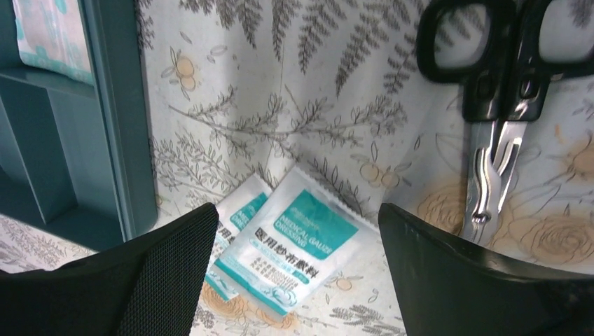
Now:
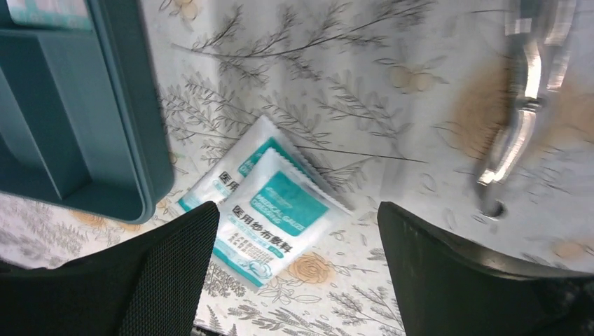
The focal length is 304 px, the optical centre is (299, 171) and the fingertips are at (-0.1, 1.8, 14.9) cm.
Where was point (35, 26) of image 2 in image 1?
[42, 68]
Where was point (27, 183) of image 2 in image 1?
[13, 203]
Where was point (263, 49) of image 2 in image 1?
[251, 127]
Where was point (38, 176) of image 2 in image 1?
[24, 194]
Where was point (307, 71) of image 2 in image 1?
[289, 152]
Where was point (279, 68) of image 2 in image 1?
[265, 145]
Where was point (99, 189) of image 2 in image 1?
[83, 215]
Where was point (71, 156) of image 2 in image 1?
[60, 183]
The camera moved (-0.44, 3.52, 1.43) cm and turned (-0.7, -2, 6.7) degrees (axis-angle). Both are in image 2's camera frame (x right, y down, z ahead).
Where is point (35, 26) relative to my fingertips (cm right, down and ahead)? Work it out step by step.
Same point in image 1: (42, 68)
Lens distortion: small
Without the rotation = (42, 68) rotated by (0.7, 2, -6.7) degrees = (49, 96)
Parallax in y = 96 - 26 = 70 px
Pixels from centre = 96 - 171 = -75 px
Depth = (focal length × move down - pixels from centre × move ahead) / parallax = (304 × 3.52 - (-75) × 1.43) / 70 = (1070.08 - (-107.25)) / 70 = 1177.33 / 70 = 16.8 cm
Right of the camera ≈ -14.8 cm
Down from the camera ≈ -8.2 cm
From the fingertips = (right, down, depth) - fingertips = (-14.8, -8.2, 16.8) - (-0.1, 1.8, 14.9) = (-14.7, -10.0, 1.9) cm
Between the fingers? no
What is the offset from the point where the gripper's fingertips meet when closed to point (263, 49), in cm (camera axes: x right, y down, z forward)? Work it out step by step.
Same point in image 1: (251, 127)
Lens distortion: small
Without the rotation = (251, 127) rotated by (0.7, 2, -6.7) degrees = (257, 129)
Parallax in y = 129 - 49 = 80 px
Pixels from centre = 129 - 171 = -42 px
Depth = (focal length × move down - pixels from centre × move ahead) / parallax = (304 × 3.52 - (-42) × 1.43) / 80 = (1070.08 - (-60.06)) / 80 = 1130.14 / 80 = 14.1 cm
Right of the camera = (x - centre x) × depth / focal length = (263 - 299) × 14.1 / 304 = -1.7 cm
Down from the camera = (y - centre y) × depth / focal length = (49 - 171) × 14.1 / 304 = -5.7 cm
From the fingertips = (right, down, depth) - fingertips = (-1.7, -5.7, 14.1) - (-0.1, 1.8, 14.9) = (-1.6, -7.5, -0.8) cm
Between the fingers? no
